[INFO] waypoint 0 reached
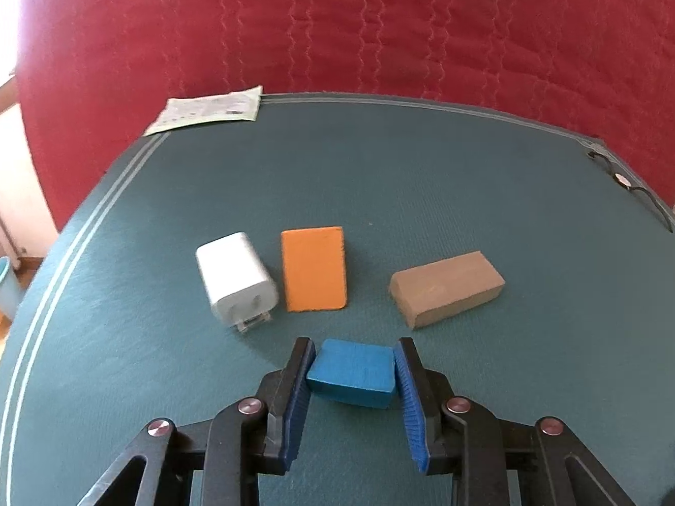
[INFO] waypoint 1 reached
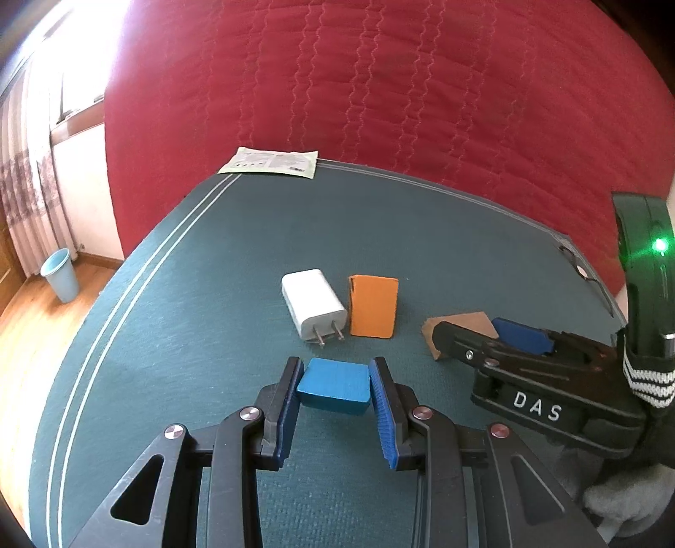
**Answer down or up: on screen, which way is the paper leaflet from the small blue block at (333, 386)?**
Up

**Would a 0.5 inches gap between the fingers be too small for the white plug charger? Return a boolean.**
True

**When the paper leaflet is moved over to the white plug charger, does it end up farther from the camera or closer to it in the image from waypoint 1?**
Closer

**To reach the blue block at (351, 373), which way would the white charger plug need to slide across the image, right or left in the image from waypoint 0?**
Right

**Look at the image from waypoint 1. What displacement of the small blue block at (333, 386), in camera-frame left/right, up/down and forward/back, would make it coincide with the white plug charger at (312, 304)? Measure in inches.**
0.5 inches left / 1.2 inches up / 2.2 inches forward

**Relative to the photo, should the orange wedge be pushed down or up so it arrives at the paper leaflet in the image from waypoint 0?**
Up

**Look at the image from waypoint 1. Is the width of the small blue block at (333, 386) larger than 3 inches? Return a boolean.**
False

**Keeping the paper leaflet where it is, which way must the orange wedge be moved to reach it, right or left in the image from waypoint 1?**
Left

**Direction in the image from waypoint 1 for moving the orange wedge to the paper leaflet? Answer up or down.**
Up

